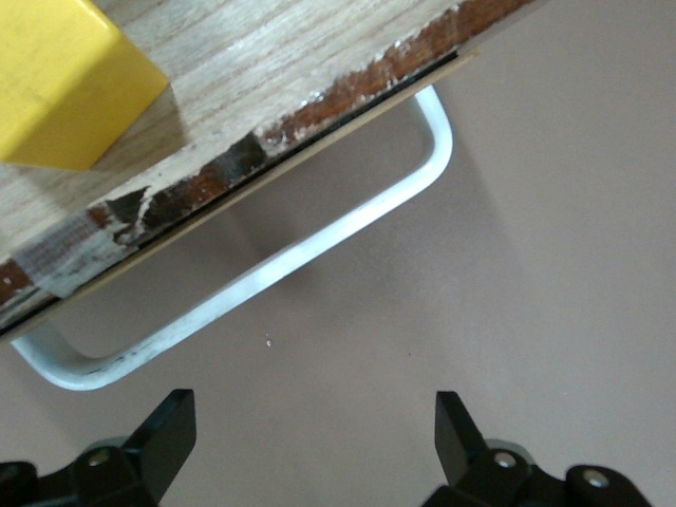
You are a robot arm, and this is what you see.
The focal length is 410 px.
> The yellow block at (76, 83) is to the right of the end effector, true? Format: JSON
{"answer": false}
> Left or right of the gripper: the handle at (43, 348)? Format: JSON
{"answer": "left"}
